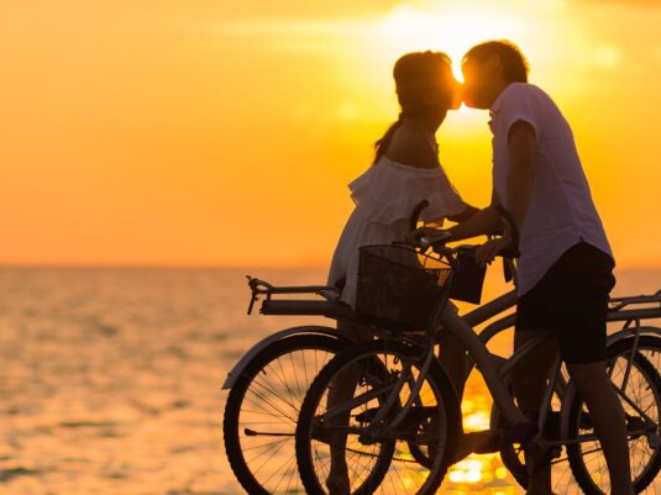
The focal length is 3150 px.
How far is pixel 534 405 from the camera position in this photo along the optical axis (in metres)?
14.6

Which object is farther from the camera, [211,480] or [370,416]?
[211,480]

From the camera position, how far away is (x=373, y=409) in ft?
46.4

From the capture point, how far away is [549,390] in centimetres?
1448

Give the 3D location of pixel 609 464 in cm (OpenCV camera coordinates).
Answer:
(125, 97, 1409)

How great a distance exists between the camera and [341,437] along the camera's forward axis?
551 inches

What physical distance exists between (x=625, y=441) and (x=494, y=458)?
145ft

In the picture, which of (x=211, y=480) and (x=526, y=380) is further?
(x=211, y=480)

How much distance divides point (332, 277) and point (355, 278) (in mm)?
681

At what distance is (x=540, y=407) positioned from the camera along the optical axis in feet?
47.6

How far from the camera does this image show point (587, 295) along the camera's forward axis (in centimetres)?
1364

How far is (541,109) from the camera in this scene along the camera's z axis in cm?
1340

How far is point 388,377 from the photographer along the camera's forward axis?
46.1 feet

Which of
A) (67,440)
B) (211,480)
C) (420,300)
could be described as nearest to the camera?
(420,300)

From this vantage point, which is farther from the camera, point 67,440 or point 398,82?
point 67,440

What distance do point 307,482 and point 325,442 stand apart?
194mm

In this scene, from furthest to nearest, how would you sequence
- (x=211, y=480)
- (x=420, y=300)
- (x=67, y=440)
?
(x=67, y=440)
(x=211, y=480)
(x=420, y=300)

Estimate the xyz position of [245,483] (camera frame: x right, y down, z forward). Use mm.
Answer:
(-381, 1053, 14085)

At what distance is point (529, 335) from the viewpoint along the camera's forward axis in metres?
14.4

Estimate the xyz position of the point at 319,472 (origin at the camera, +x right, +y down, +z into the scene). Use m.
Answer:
(-0.05, 1.02, 14.35)

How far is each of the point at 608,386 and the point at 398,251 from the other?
113 cm

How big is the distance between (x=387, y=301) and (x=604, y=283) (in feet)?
3.20

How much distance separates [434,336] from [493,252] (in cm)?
60
